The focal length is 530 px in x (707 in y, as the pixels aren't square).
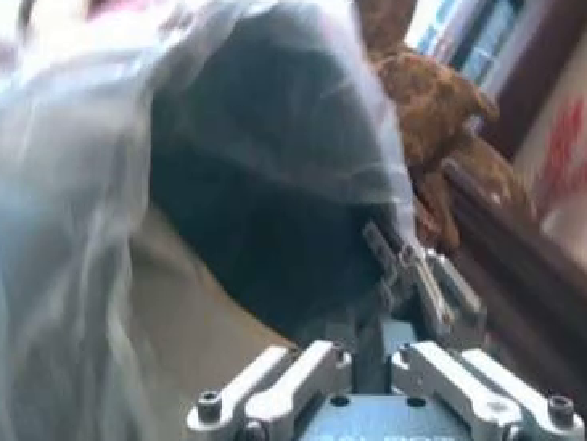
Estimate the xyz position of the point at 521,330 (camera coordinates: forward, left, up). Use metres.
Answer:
(0.559, -0.250, -0.090)

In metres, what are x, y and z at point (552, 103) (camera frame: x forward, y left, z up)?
(2.747, -1.437, 0.483)

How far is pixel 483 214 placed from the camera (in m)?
0.594

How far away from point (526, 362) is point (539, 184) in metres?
2.259

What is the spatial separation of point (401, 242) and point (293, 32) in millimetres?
130

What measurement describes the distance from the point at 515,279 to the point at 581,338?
0.084 m

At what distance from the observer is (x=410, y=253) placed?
0.350 meters

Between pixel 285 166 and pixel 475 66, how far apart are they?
9.207ft

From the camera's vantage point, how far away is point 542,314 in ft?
1.772

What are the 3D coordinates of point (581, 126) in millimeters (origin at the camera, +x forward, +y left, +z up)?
(2491, -1453, 354)

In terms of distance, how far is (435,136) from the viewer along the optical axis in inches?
55.20

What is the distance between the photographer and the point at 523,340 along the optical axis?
0.556 m

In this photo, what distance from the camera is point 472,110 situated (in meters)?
1.434

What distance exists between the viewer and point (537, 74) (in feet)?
8.633

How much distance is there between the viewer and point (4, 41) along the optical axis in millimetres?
1510

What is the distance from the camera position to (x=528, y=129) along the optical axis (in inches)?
109.18

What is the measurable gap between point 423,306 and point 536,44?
8.434ft

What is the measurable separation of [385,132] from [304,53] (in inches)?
2.69
